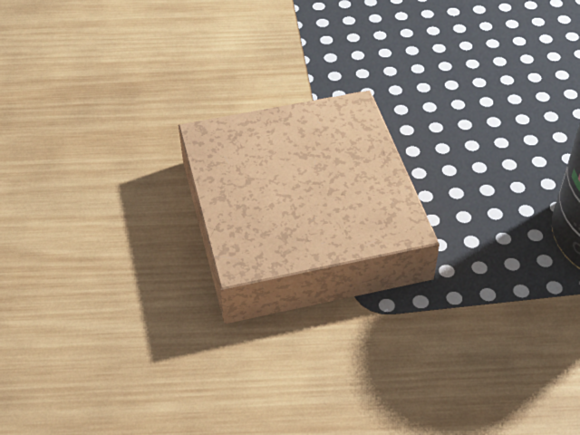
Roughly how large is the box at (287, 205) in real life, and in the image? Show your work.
Real span ≈ 11.2 cm
Edge pixels: (199, 224), (410, 179)
Span in the image = √((410 − 199)² + (224 − 179)²) = 216 px
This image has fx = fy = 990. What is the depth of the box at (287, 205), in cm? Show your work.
Depth = focal length × real span ÷ span in the image = 990 × 11.2 ÷ 216 = 51.3 cm
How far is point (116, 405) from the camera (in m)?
0.47
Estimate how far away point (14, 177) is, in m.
0.56
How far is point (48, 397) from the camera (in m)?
0.47
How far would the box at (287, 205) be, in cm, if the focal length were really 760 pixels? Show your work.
Depth = focal length × real span ÷ span in the image = 760 × 11.2 ÷ 216 = 39.4 cm
